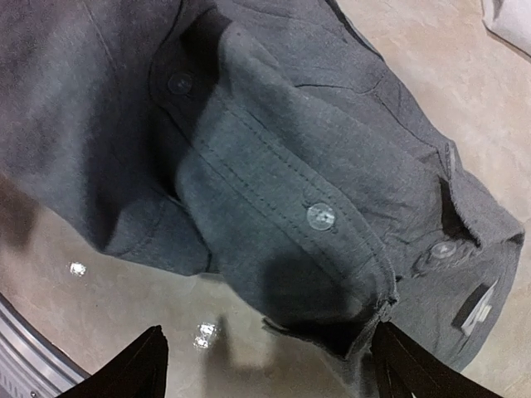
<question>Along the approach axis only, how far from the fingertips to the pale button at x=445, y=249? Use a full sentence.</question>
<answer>The forward offset of the pale button at x=445, y=249 from the gripper's fingertips along the gripper's pointing direction is 6 centimeters.</answer>
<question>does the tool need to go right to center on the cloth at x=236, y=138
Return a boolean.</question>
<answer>false</answer>
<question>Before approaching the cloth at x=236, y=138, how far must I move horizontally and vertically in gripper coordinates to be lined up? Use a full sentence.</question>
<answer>The in-plane displacement from the gripper axis to the cloth at x=236, y=138 amounts to 1 centimeter to the left and 6 centimeters up.</answer>
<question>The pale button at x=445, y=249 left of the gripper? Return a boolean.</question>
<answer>false</answer>
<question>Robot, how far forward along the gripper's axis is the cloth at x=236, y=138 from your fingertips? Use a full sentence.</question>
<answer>The cloth at x=236, y=138 lies ahead of the gripper tips, along the gripper axis, by 5 centimeters.</answer>
